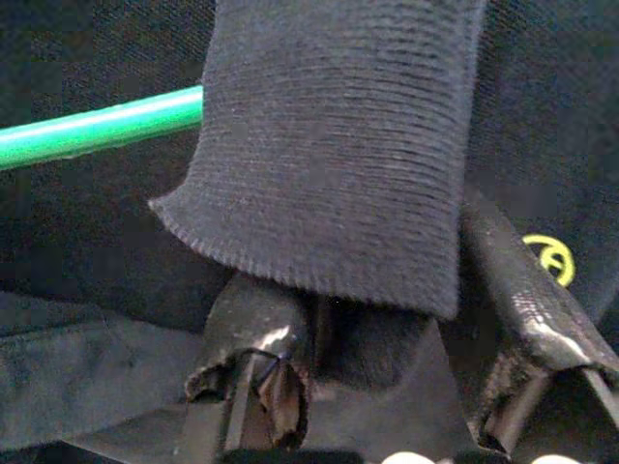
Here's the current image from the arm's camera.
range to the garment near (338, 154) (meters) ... 0.058
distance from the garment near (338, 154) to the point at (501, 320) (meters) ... 0.034
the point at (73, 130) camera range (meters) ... 0.077
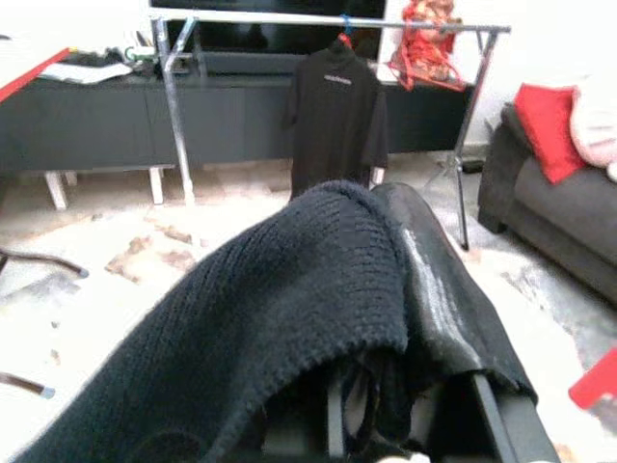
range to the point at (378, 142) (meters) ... 1.226
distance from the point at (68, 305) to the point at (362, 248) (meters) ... 1.273
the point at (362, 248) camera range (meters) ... 0.059
